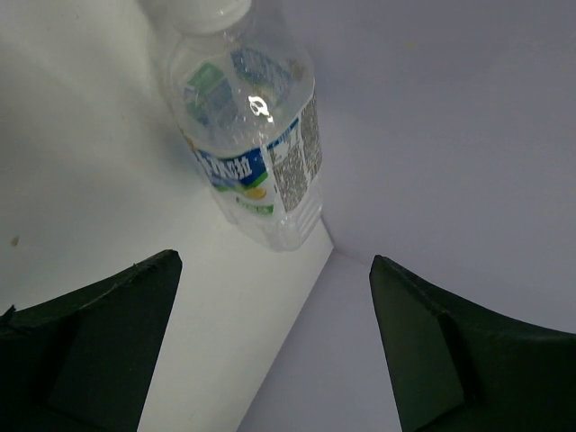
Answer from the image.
1. is it lined up with the white cap at x=201, y=17 within 30 millimetres or not
(a) No
(b) Yes
a
2. The bottle at x=240, y=80, left of the hand or right of it?
(a) left
(b) right
a
3. What is the depth gap between the gripper fingertips and the white cap at x=201, y=17, along the approach direction only?
(a) 35 millimetres
(b) 63 millimetres
b
4. Forward gap along the gripper's pointing direction between gripper tips and the bottle at x=240, y=80?
(a) 204 millimetres
(b) 386 millimetres
(c) 57 millimetres
(d) 108 millimetres
c
